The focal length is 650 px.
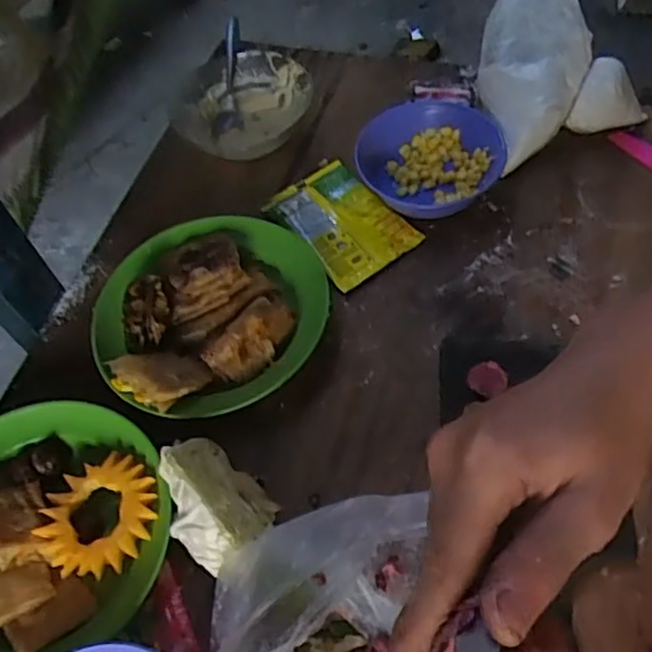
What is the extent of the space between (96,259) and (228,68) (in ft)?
1.046

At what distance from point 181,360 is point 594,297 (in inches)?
15.47

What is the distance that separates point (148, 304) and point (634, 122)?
572 mm

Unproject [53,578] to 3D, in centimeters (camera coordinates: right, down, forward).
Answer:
(-21.4, 19.8, 50.8)

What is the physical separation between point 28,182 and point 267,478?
74.9cm

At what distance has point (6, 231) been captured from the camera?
1.960 ft

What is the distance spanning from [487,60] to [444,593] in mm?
647

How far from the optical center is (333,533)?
1.291 ft

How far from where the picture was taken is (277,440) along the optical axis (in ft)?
1.834

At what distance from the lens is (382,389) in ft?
1.914

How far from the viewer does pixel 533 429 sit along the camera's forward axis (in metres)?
0.230

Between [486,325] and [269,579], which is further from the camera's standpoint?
[486,325]

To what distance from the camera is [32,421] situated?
1.885ft

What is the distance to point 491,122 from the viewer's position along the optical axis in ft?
2.285

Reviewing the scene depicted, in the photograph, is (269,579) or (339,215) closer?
(269,579)

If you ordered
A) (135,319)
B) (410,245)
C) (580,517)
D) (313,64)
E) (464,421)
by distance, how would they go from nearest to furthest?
(580,517) → (464,421) → (135,319) → (410,245) → (313,64)

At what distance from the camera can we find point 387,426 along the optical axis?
0.564m

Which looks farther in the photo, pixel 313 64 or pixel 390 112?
pixel 313 64

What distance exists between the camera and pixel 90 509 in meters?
0.541

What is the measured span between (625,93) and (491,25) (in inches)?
6.46

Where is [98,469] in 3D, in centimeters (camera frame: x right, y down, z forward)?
(-18.9, 11.9, 53.8)

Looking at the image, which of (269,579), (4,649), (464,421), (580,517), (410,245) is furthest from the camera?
(410,245)

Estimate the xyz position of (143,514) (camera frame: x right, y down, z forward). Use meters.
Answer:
(-0.145, 0.149, 0.513)
